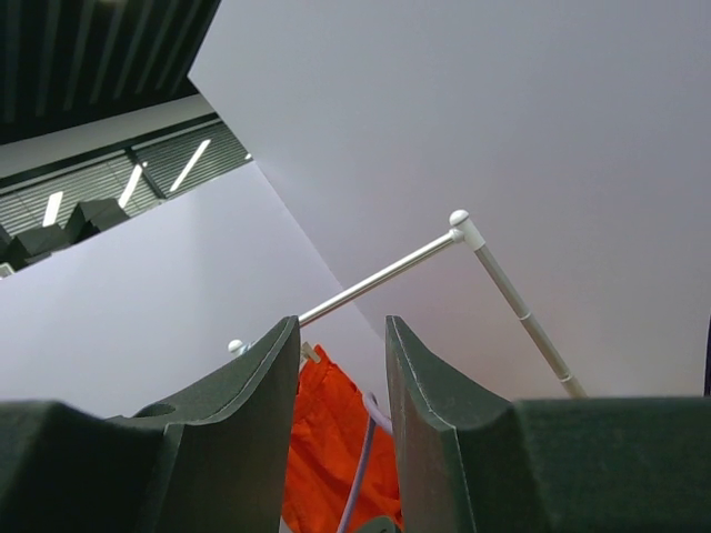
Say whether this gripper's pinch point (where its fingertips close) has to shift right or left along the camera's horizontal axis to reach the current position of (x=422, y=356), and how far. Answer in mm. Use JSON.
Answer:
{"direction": "right", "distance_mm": 21}

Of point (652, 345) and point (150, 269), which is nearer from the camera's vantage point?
point (652, 345)

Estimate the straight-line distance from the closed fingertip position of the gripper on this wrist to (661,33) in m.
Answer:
0.669

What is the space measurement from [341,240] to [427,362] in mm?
1070

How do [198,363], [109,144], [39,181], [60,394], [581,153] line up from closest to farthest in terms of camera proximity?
1. [581,153]
2. [60,394]
3. [198,363]
4. [39,181]
5. [109,144]

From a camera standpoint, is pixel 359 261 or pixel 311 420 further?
pixel 359 261

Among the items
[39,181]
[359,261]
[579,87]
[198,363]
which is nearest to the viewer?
[579,87]

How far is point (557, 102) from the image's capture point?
681 mm

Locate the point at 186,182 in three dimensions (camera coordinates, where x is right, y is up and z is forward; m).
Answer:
(-1.301, 0.651, 3.277)

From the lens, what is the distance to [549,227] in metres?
0.795

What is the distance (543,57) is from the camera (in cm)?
65.9

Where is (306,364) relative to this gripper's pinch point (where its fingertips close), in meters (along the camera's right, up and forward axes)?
(-0.107, -0.187, 0.792)

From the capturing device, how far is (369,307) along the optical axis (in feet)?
4.036

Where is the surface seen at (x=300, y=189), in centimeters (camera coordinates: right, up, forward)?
(-15.4, 21.1, 115.7)

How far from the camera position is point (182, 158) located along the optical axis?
332.5 centimetres

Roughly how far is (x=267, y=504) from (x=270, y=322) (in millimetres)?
1020

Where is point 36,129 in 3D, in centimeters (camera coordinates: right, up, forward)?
(-206.5, 89.4, 275.9)

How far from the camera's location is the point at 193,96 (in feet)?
11.724

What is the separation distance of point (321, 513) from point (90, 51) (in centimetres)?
293.2

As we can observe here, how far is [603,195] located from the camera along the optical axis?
0.712 m

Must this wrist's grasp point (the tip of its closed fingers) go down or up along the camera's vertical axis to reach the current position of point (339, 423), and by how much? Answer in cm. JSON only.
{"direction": "down", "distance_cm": 31.0}

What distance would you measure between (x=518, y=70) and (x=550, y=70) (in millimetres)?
49

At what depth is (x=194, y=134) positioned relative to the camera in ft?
11.350

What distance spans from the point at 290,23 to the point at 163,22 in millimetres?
2349

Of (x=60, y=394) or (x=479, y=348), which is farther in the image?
(x=479, y=348)

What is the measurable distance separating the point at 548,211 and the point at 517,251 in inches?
4.32

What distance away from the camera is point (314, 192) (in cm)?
113.0
